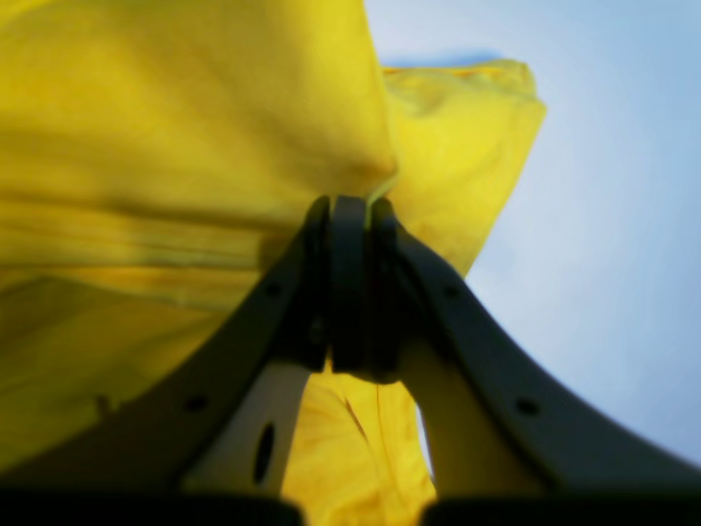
From the look of it, the point at (442, 371) is 0.072 meters from the camera.
Along the camera's viewing axis, the point at (632, 226) is 0.171 meters out.
As for the point at (59, 469) and the point at (345, 283), the farther away is the point at (345, 283).
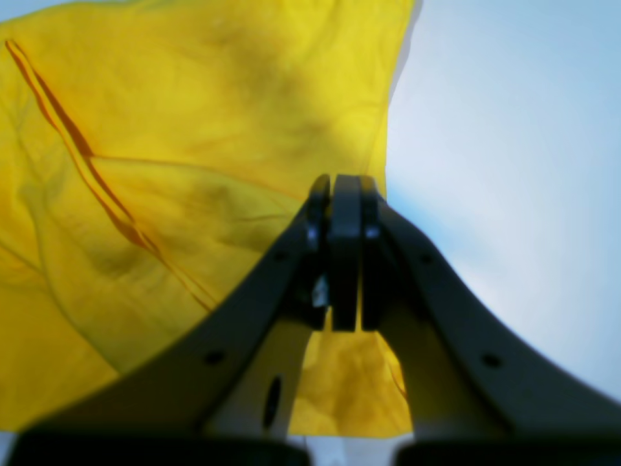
From the look of it, the point at (433, 261) is 0.080 meters from the camera.
Along the camera's viewing axis, the point at (23, 94) is 0.201 meters out.
As for the point at (216, 323) and the point at (246, 54), the farther away is the point at (246, 54).
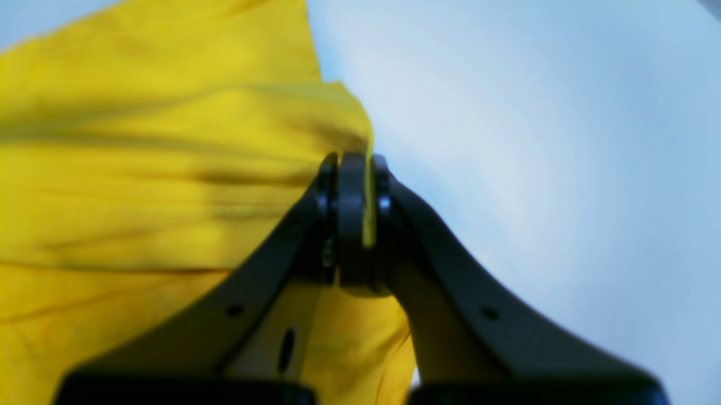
From the look of it, the point at (301, 214) is 0.089 meters from the camera.
Along the camera's viewing axis, the point at (716, 363) is 0.180 meters out.
As for the point at (502, 359) and the point at (164, 178), the farther away is the point at (164, 178).
